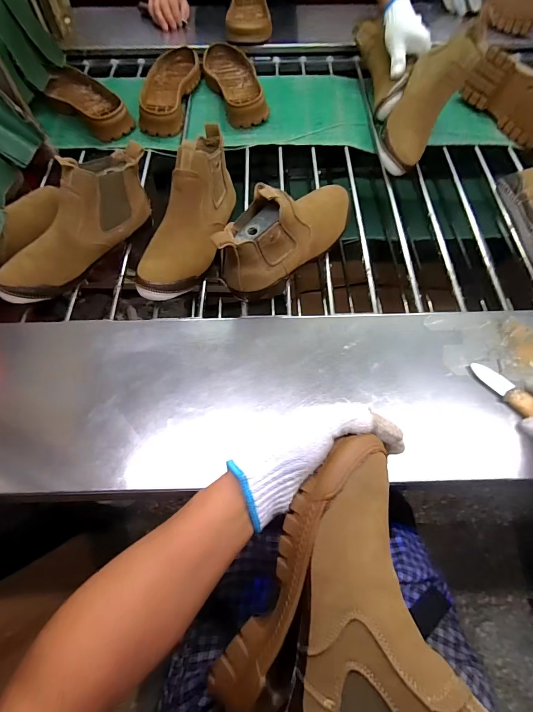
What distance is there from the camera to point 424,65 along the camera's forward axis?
2.287ft

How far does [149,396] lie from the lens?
46.5 cm

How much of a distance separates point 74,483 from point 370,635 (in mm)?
337

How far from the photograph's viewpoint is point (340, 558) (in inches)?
11.81

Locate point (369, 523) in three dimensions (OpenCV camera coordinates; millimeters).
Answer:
(89, 146, 313)

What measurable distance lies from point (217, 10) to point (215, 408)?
1.279m

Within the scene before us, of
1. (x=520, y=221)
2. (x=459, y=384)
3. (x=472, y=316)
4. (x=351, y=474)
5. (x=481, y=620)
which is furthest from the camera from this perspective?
(x=481, y=620)

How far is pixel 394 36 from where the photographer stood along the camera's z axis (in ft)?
2.413

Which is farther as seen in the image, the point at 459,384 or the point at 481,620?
the point at 481,620

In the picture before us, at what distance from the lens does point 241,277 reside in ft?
1.748

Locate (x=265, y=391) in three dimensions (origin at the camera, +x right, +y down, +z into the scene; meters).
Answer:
(-0.002, 0.047, 0.469)

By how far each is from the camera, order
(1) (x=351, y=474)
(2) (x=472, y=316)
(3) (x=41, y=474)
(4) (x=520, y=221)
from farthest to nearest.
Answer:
(4) (x=520, y=221), (2) (x=472, y=316), (3) (x=41, y=474), (1) (x=351, y=474)

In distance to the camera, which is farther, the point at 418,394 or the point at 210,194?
the point at 210,194

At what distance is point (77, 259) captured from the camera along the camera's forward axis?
1.824ft

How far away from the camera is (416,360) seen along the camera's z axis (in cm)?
49.5

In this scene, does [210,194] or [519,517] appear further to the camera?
[519,517]

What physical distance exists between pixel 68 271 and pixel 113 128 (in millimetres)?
428

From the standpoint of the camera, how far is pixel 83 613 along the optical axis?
0.271m

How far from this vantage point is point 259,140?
771 millimetres

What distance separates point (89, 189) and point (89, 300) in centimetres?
38.2

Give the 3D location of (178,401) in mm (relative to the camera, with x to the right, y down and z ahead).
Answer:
(-116, 60, 466)

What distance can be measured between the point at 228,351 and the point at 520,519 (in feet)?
3.457

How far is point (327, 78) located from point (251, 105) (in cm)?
22.8
